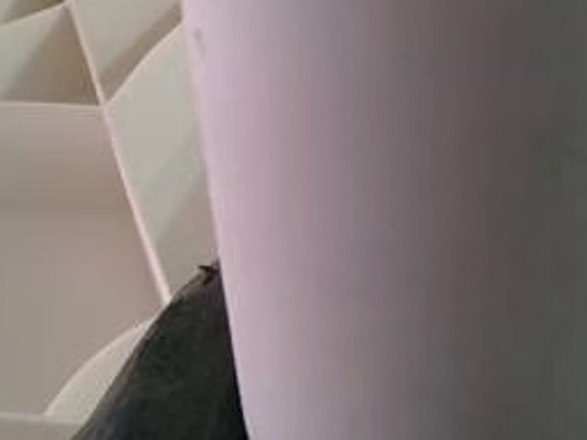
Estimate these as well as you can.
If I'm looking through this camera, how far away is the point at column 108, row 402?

0.068 metres or so.

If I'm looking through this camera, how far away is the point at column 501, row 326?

0.051 metres or so.

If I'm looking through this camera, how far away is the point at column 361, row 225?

0.052 metres or so.

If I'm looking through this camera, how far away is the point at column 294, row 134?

0.053 metres or so.

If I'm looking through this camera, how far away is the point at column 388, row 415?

0.055 metres or so.

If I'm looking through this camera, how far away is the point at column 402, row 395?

0.054 metres or so.

